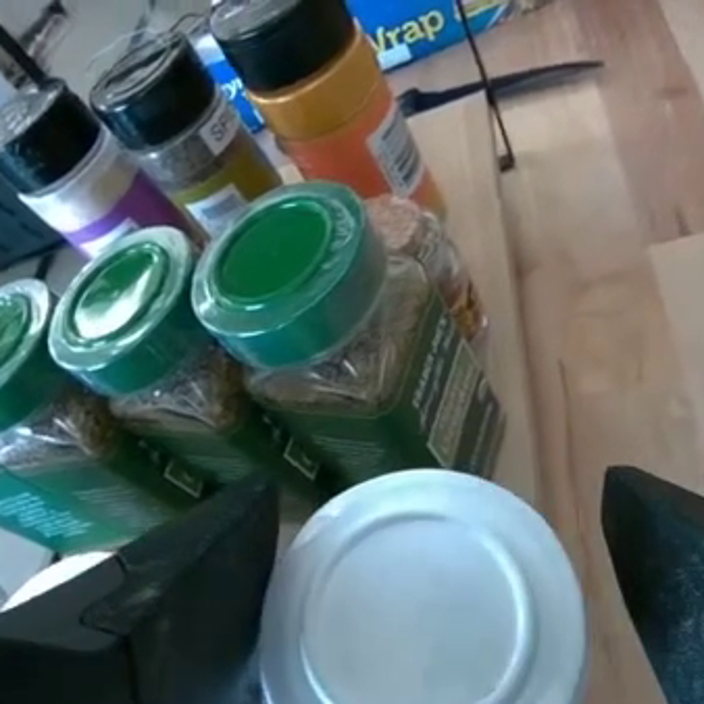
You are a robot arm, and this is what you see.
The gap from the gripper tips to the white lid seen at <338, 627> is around 3.2 centimetres.
